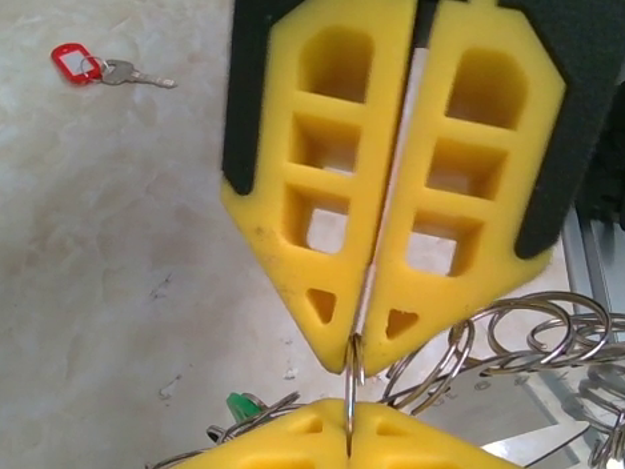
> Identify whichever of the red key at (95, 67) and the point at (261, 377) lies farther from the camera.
the red key at (95, 67)
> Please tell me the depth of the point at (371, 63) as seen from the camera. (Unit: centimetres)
8.1 cm
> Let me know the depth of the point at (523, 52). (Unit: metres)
0.071 m
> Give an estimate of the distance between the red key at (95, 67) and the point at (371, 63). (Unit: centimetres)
33.1 cm
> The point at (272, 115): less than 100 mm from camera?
yes
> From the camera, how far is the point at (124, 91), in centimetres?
35.4 cm
